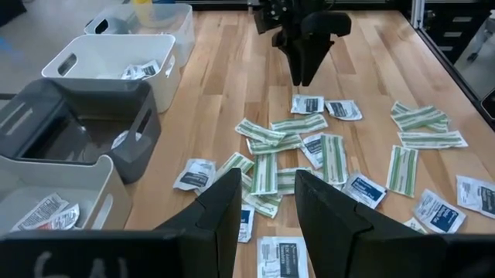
[request] Discarding the one that sits higher in the picture, which of the white packet at (441, 216) or the green-and-white bandage strip at (305, 124) is kept?
[reply] the white packet
[request] Someone behind the camera has a finger on the white packet at (441, 216). Should I tell them to slide it left or right to reach the green-and-white bandage strip at (305, 124)?
[reply] left
